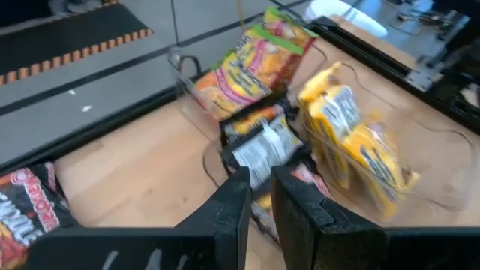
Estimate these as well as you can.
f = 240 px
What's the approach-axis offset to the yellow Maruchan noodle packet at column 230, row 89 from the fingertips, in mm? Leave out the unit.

323

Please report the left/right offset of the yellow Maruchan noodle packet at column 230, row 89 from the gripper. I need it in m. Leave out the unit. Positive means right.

-0.031

